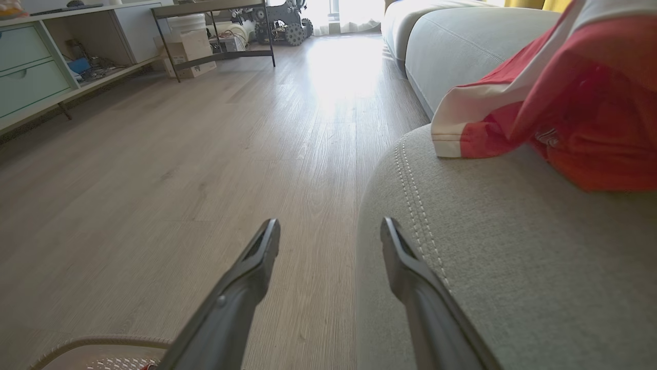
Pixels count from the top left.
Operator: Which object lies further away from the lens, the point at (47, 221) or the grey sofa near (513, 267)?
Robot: The point at (47, 221)
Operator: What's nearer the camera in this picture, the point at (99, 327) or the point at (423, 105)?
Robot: The point at (99, 327)
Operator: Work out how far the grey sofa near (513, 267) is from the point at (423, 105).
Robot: 39.2 inches
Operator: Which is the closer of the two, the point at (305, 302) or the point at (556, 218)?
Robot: The point at (556, 218)
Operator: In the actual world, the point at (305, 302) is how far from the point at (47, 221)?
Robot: 33.9 inches
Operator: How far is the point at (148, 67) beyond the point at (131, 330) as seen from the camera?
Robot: 69.3 inches
